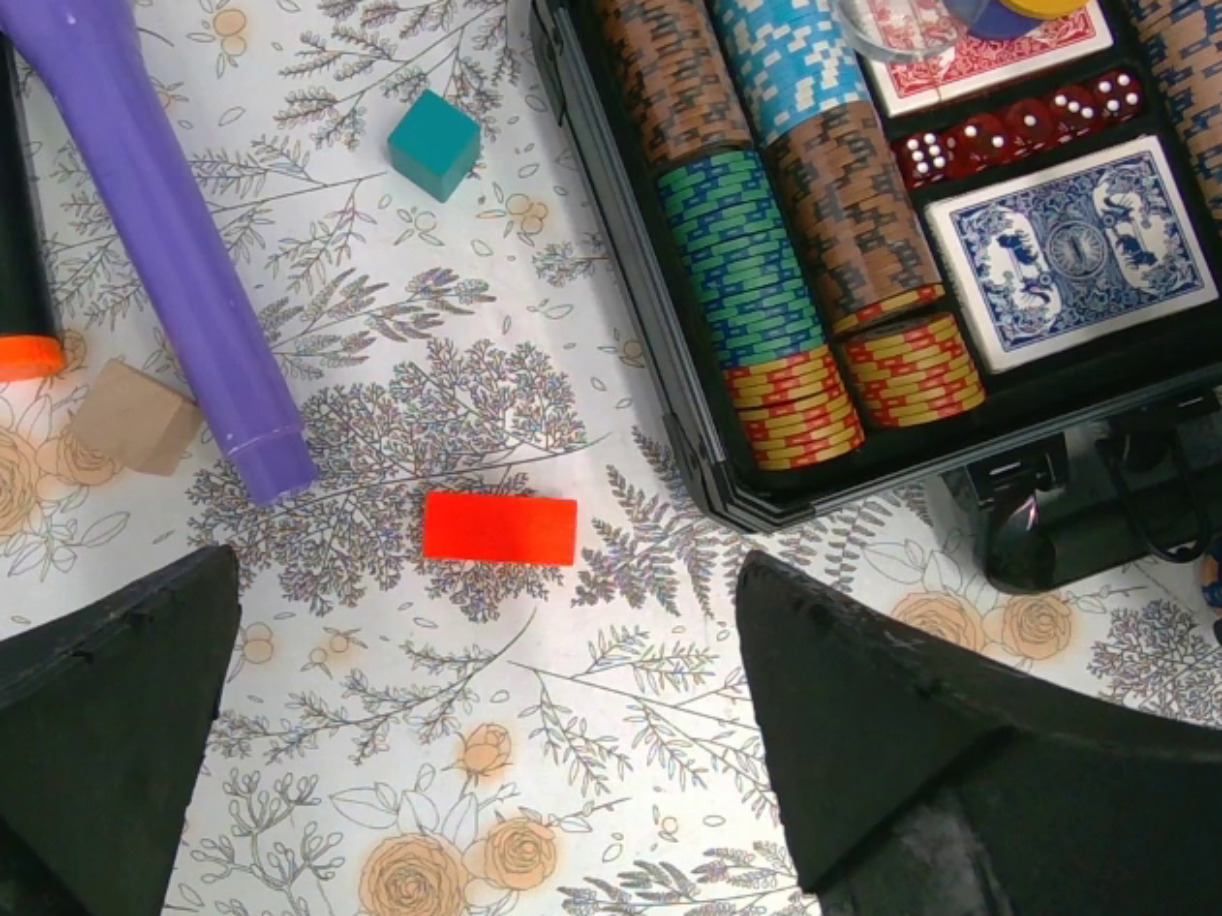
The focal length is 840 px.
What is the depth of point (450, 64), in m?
0.328
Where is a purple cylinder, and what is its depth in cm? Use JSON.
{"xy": [68, 24], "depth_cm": 28.5}
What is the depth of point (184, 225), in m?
0.291
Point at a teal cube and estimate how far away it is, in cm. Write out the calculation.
Pixel: (434, 142)
Opposite edges: (403, 121), (469, 171)
Size in pixels = √((469 - 403)² + (171 - 121)²) = 83 px
Physical size ≈ 3.0 cm
Distance = focal length × physical size / size in pixels = 840 × 3.0 / 83 = 30.4 cm
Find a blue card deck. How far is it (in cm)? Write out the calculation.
Pixel: (1066, 243)
Opposite edges: (958, 291), (1185, 213)
Size in pixels = √((1185 - 958)² + (291 - 213)²) = 240 px
Physical size ≈ 9.1 cm
Distance = focal length × physical size / size in pixels = 840 × 9.1 / 240 = 31.9 cm
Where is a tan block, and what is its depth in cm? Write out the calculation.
Pixel: (136, 421)
Opposite edges: (88, 394), (184, 448)
Size in pixels = √((184 - 88)² + (448 - 394)²) = 110 px
Physical size ≈ 3.7 cm
Distance = focal length × physical size / size in pixels = 840 × 3.7 / 110 = 28.3 cm
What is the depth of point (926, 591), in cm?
31.5
